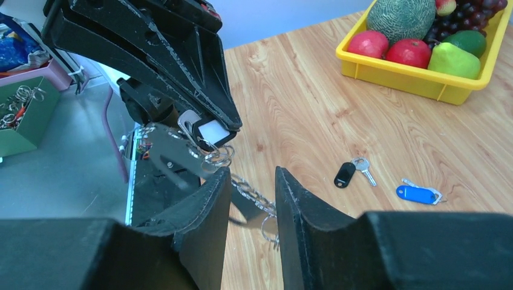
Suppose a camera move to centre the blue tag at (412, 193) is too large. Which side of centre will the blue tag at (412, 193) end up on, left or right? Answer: left
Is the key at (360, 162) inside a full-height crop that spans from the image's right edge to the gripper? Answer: yes
